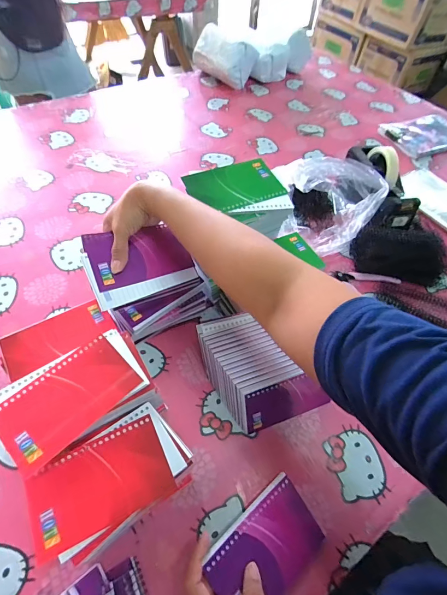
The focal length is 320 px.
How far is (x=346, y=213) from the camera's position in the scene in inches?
23.35

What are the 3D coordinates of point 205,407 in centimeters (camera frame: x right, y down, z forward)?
(-2.5, 15.5, 45.2)

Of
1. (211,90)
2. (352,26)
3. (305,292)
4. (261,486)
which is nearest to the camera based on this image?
(305,292)

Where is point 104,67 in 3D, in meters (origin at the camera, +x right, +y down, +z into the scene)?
(-0.720, -1.391, 1.947)

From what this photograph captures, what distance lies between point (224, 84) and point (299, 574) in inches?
48.22

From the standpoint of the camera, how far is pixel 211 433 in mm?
433

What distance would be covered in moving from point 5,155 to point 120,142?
26.6 centimetres

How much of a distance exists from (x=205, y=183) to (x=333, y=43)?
2.383m

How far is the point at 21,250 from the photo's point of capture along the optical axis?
0.594 m

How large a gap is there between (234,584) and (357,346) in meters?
0.280

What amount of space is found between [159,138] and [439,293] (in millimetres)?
732

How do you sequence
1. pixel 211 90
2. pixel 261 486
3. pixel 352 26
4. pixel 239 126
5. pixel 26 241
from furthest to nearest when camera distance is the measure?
pixel 352 26 > pixel 211 90 > pixel 239 126 > pixel 26 241 > pixel 261 486

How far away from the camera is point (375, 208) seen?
0.576 m

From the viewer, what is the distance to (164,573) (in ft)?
1.139

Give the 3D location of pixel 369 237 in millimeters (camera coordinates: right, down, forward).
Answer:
(282, -117, 621)

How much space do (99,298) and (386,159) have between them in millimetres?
600

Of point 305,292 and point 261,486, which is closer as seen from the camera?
point 305,292

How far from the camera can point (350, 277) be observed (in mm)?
596

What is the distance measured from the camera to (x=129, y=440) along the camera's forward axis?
1.123ft

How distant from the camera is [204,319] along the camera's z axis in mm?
541

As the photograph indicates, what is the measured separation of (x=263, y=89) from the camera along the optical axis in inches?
41.90

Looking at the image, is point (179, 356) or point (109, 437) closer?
point (109, 437)

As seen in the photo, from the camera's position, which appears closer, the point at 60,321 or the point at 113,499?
the point at 113,499
